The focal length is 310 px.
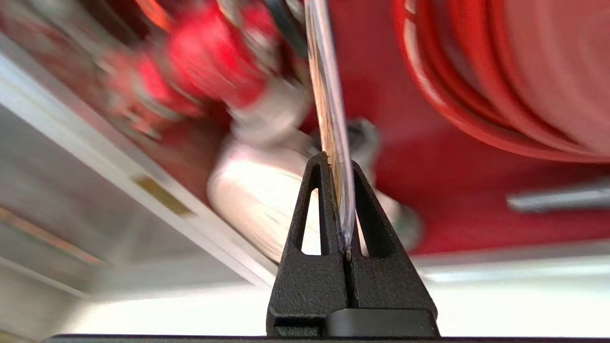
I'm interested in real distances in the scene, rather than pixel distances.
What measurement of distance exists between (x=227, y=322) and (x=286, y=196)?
1.305 ft

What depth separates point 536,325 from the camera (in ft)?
1.229

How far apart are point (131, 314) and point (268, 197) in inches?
27.57

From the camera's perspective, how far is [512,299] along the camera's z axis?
404mm

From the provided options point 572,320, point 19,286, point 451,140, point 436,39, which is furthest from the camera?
point 19,286

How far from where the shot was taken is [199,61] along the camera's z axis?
0.316 meters

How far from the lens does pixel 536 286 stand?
1.309 feet

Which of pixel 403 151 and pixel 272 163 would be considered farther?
pixel 403 151

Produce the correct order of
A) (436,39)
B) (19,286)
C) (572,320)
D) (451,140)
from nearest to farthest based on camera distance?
1. (436,39)
2. (572,320)
3. (451,140)
4. (19,286)

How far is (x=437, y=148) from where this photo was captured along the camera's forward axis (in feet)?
1.695

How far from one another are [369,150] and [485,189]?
0.940ft

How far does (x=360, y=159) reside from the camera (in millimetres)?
421

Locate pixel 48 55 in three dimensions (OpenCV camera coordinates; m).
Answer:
(-0.287, -0.127, 0.342)

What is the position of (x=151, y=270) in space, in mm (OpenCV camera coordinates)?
(-355, 230, 705)

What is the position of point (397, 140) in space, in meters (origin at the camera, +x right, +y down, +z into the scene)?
(0.152, -0.050, 0.518)

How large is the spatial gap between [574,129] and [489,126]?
7.8cm

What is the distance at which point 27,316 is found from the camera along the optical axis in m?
0.967

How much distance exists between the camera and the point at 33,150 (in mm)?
408

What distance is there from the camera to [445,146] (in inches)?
20.09

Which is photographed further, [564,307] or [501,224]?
[501,224]

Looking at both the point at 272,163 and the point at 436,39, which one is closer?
the point at 436,39

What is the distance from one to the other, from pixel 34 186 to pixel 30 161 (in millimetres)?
85

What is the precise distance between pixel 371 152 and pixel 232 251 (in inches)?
11.76
